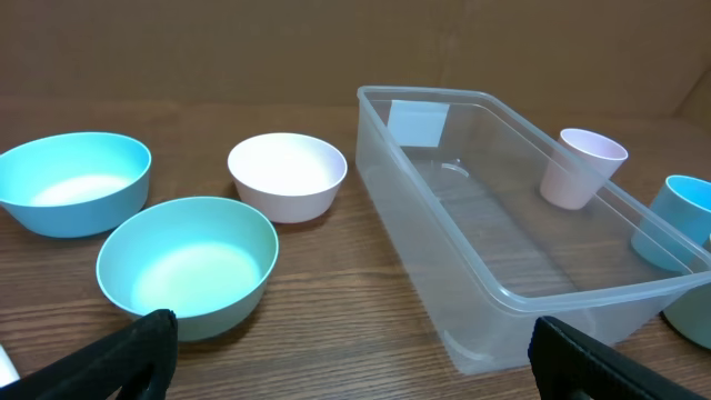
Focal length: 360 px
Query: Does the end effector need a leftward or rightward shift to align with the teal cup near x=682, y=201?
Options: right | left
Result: right
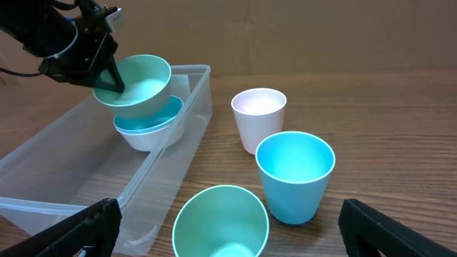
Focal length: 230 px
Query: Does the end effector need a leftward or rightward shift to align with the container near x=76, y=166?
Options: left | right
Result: left
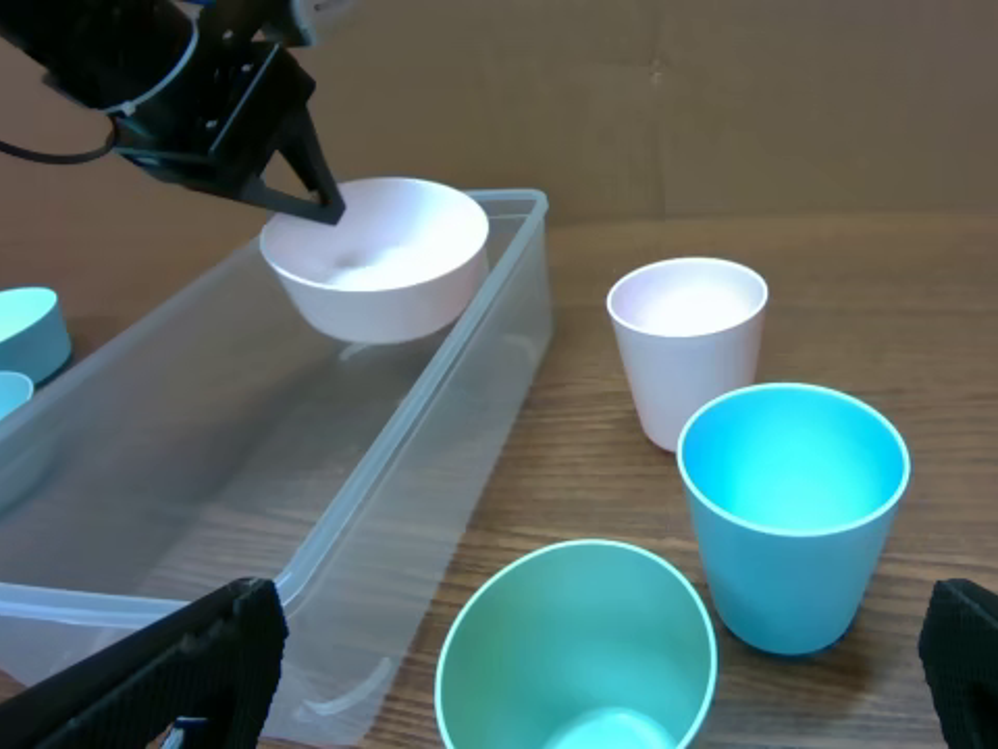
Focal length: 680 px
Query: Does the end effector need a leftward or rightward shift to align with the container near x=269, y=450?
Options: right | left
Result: left
